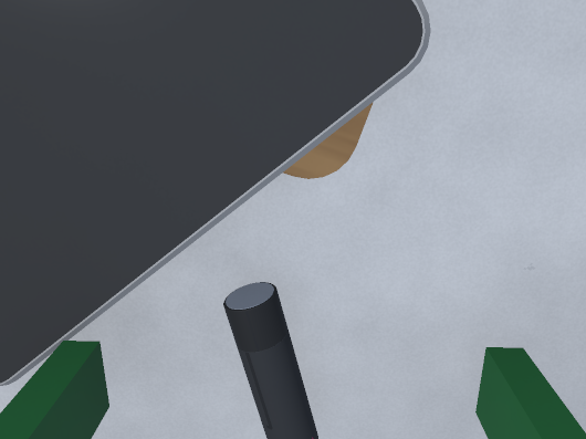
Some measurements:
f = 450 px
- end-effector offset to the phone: Left by 3.3 centimeters; up by 7.0 centimeters; forward by 0.0 centimeters
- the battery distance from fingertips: 0.8 centimeters
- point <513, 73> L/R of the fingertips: Right
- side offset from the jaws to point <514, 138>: Right by 5.5 centimeters
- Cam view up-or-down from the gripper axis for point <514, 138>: Up
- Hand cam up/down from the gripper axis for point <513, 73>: Up
